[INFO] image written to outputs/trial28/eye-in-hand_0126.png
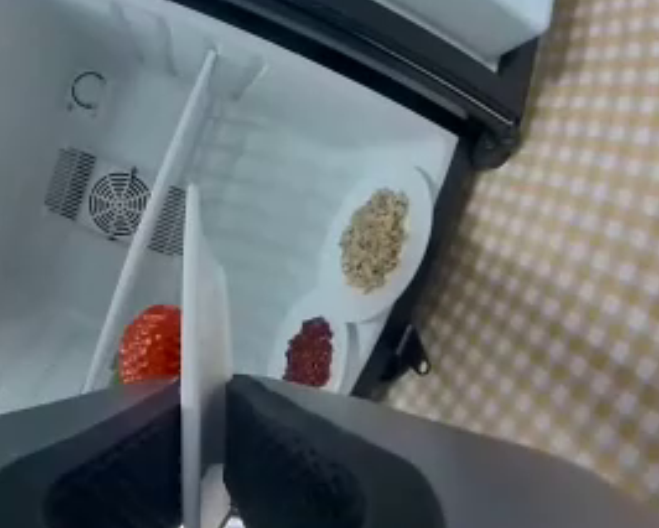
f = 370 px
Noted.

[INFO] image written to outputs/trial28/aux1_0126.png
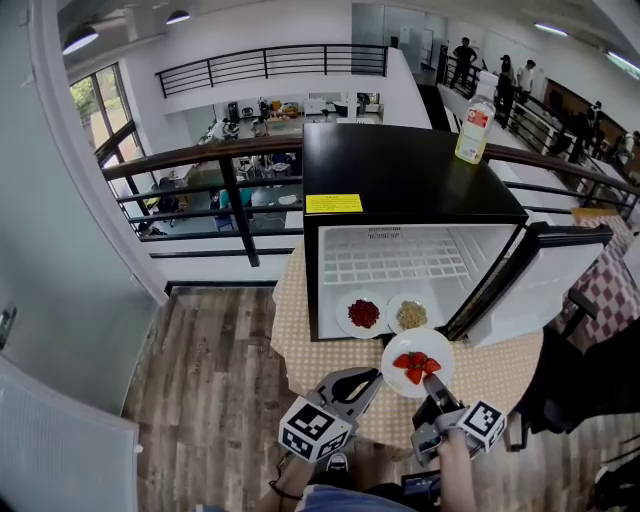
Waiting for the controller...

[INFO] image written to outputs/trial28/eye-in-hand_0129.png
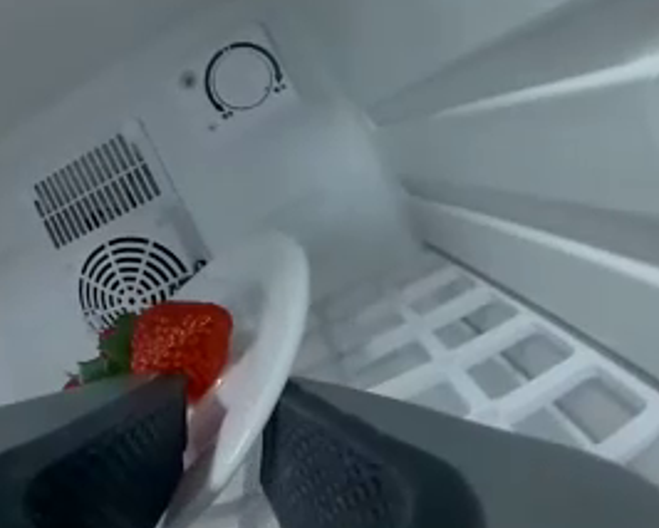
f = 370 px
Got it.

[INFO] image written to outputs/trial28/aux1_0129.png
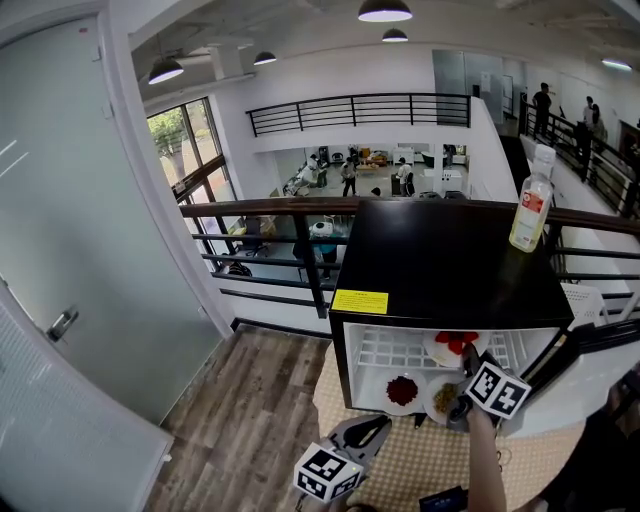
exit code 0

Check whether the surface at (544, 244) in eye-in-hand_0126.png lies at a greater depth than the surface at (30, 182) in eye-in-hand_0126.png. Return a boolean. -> False
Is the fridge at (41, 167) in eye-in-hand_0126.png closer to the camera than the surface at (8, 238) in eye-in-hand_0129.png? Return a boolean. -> False
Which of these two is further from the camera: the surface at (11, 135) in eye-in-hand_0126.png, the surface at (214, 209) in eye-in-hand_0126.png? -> The surface at (214, 209) in eye-in-hand_0126.png.
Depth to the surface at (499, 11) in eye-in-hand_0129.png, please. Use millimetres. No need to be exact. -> 73 mm.
